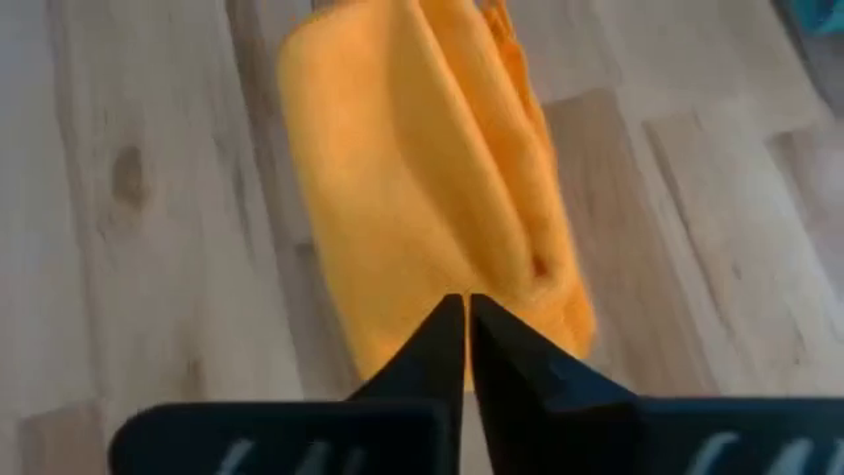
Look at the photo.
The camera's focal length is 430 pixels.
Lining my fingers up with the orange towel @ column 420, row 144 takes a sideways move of 0.6 inches to the left.
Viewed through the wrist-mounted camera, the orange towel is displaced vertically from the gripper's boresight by 1.2 inches up.
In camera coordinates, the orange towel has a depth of 7.2 inches.
